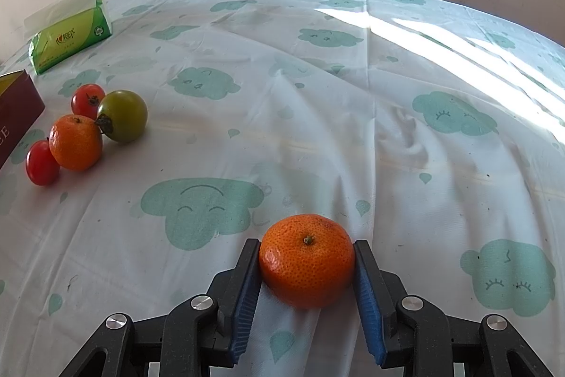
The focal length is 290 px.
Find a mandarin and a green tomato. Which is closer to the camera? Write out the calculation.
Mandarin: pixel (306, 259), depth ~ 9.8 cm
Green tomato: pixel (123, 116), depth ~ 15.5 cm
Compare the depths: 9.8 < 15.5
Answer: mandarin
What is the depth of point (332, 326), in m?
0.106
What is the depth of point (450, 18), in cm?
35.2
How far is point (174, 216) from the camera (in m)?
0.139
